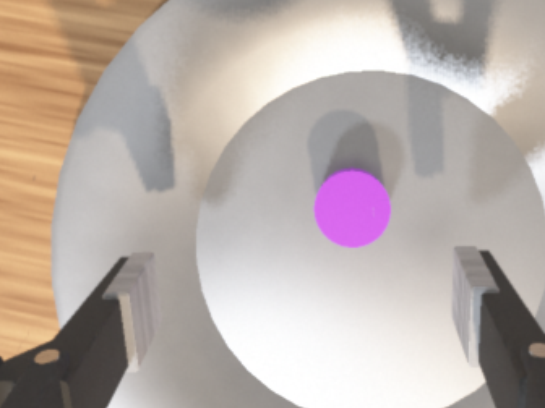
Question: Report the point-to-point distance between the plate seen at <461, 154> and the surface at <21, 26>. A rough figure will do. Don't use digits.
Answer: seven inches

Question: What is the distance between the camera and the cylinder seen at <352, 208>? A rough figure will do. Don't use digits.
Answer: eight inches

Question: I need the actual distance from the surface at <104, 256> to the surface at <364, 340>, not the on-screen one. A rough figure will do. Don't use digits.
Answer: four inches

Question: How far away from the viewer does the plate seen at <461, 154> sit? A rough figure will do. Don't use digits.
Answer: eight inches

